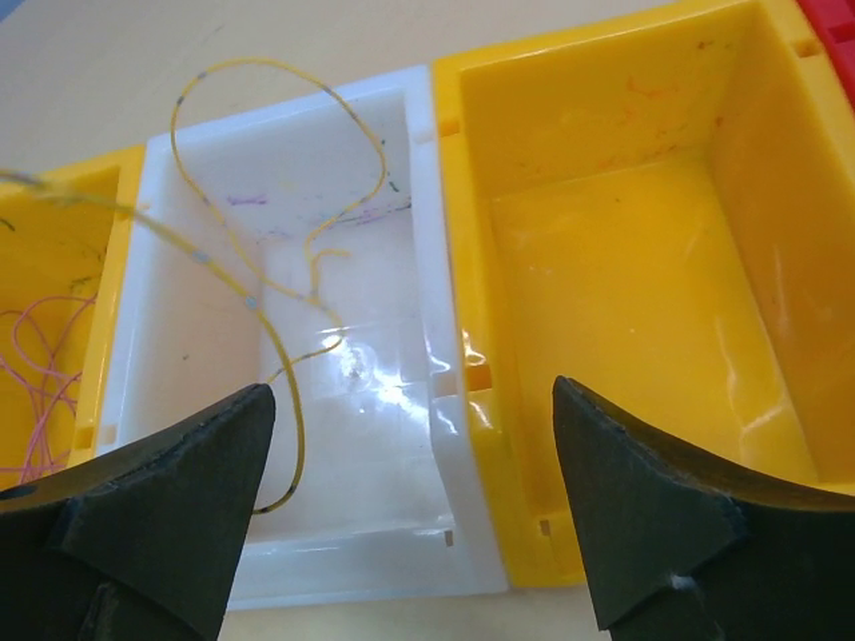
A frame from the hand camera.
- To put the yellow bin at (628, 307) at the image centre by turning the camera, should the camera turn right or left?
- right
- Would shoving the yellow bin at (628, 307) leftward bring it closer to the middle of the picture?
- yes
